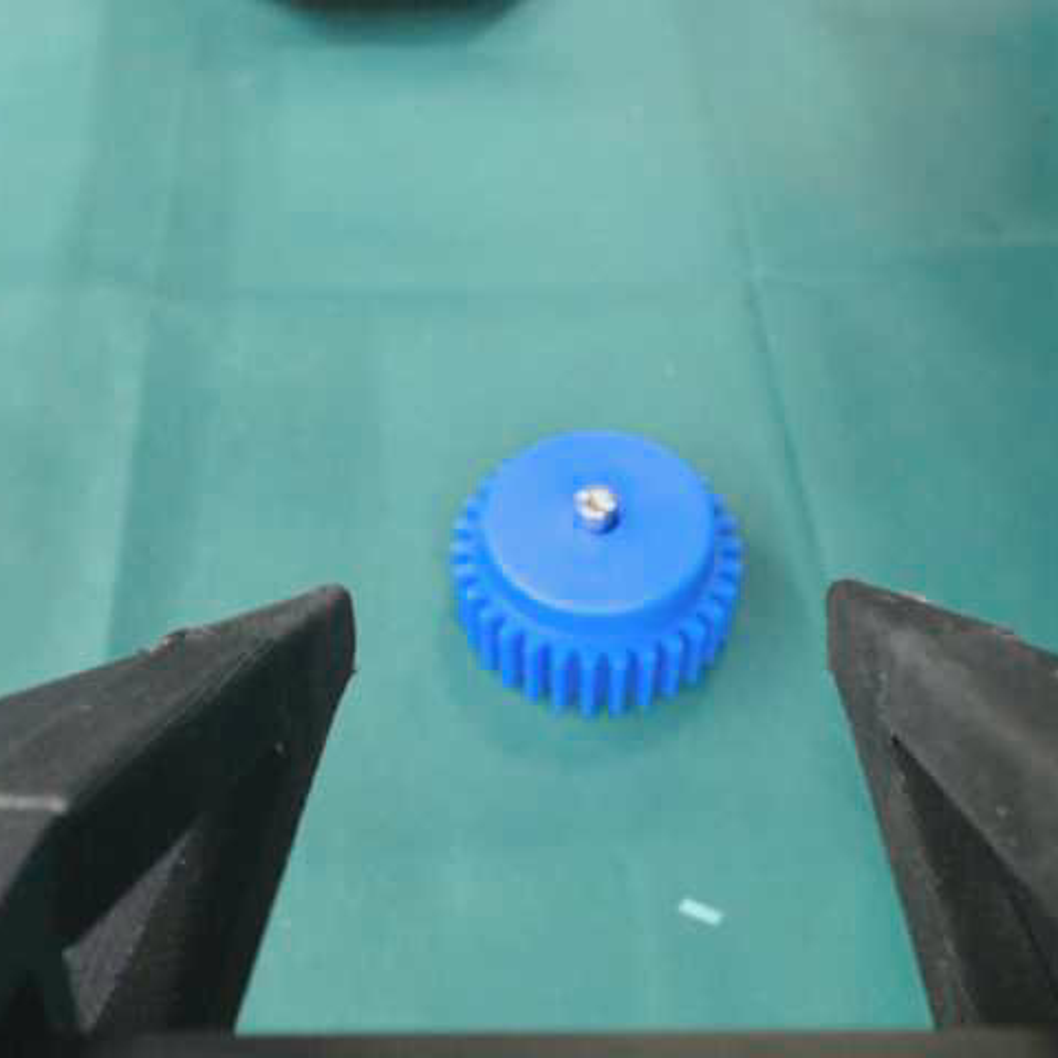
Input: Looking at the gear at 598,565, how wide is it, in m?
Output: About 0.088 m
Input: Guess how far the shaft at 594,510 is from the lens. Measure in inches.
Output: About 16.9 in
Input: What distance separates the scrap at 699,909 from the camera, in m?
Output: About 0.400 m
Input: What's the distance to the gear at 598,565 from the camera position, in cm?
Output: About 42.1 cm
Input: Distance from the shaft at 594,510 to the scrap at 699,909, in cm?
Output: About 12.0 cm
